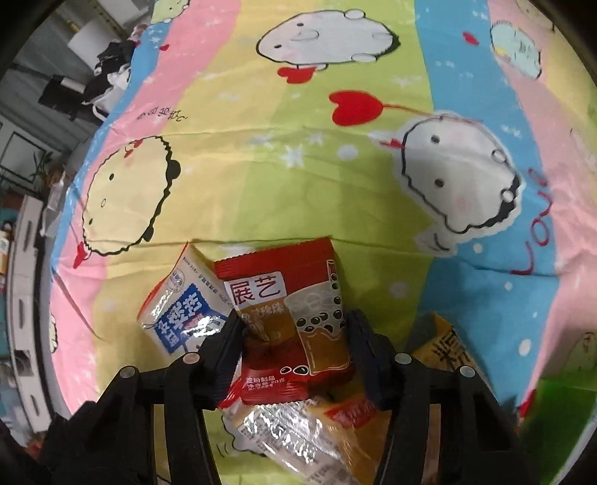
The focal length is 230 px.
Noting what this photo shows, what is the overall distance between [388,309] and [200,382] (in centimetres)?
9.8

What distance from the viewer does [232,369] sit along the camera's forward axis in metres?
0.083

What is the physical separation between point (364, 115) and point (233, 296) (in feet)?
0.484

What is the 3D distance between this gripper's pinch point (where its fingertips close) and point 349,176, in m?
0.090

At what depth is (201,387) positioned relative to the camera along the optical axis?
0.215 feet

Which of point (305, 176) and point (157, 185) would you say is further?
point (157, 185)

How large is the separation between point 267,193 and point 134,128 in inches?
8.19

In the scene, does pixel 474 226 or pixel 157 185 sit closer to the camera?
pixel 474 226

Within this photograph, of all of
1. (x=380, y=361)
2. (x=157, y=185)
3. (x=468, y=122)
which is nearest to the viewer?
(x=380, y=361)

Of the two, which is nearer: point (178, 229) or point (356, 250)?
point (356, 250)

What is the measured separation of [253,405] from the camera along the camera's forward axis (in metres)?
0.097

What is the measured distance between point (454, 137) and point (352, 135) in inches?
3.12

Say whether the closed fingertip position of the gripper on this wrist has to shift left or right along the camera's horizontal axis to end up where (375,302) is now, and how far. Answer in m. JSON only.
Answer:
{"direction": "right", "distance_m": 0.041}

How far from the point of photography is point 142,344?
14.0 centimetres

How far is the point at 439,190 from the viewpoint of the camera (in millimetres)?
119

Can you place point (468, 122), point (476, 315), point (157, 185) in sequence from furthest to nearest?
point (157, 185)
point (468, 122)
point (476, 315)

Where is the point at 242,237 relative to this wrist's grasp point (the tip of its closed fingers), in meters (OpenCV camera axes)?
(-0.034, -0.047, 0.010)

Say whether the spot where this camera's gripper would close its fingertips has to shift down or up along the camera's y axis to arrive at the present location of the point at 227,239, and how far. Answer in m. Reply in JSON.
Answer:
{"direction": "up", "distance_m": 0.046}

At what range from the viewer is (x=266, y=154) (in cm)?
14.6

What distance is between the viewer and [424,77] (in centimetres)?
13.6

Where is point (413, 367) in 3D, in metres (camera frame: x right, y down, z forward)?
(0.042, 0.040, 0.068)

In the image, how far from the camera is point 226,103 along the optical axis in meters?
0.167

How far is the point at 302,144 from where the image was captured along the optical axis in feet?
0.467

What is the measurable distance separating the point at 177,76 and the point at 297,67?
0.547 feet

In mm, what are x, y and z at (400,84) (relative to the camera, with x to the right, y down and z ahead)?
(87, -142, 138)

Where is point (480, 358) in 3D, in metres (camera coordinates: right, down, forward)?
(0.110, 0.062, 0.094)

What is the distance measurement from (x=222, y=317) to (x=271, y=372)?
0.043 meters
